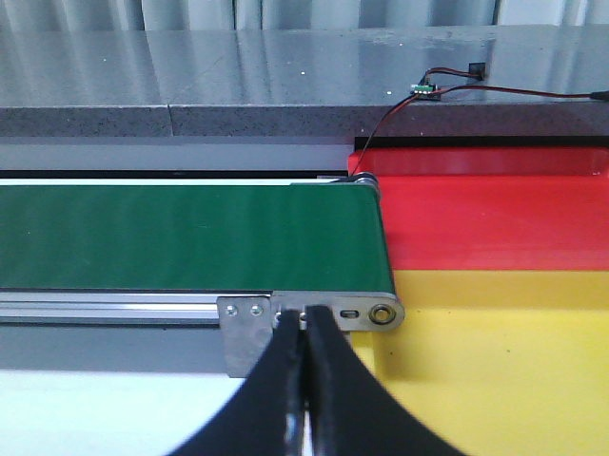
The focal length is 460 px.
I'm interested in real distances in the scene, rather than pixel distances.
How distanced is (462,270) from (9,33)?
1.195 metres

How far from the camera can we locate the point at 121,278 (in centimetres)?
30.9

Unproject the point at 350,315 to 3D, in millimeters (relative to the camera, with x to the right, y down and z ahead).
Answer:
(26, 60, 285)

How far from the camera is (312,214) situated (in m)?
0.370

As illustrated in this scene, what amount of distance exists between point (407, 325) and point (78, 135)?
465 mm

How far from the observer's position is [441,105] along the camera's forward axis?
512mm

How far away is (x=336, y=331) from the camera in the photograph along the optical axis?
0.328 feet

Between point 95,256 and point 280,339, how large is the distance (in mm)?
278

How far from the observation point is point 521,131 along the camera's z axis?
51.6 centimetres

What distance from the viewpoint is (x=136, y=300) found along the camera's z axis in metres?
0.300

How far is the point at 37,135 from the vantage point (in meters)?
0.586

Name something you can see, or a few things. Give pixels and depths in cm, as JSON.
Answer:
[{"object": "yellow tray", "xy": [505, 362], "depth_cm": 31.4}]

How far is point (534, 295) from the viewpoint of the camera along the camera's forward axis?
35.1cm

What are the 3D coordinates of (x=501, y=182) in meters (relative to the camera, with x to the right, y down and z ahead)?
(0.223, -0.041, 0.540)

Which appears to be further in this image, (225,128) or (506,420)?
(225,128)

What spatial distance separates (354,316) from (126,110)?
409 mm

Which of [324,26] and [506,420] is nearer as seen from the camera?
[506,420]

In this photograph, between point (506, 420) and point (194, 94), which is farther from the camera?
point (194, 94)
